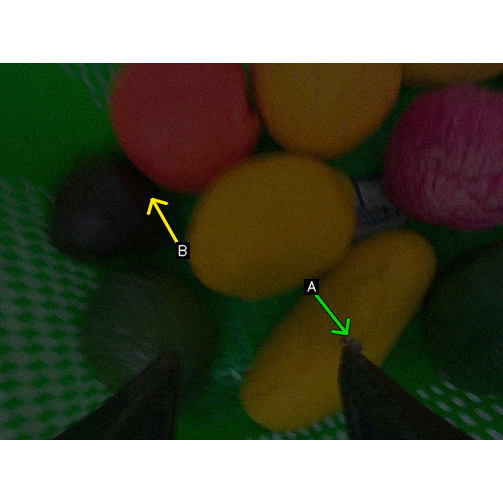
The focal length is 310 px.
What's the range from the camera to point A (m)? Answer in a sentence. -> Point A sits about 0.138 m away.
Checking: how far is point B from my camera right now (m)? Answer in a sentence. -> The camera is 0.161 m from point B.
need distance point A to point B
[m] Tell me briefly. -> About 0.116 m.
